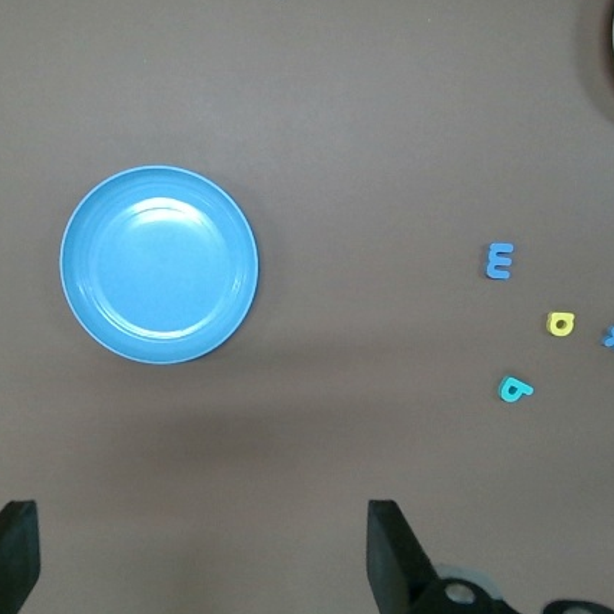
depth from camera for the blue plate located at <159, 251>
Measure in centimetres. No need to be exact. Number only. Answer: 57
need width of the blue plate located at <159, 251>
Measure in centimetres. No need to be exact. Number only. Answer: 20
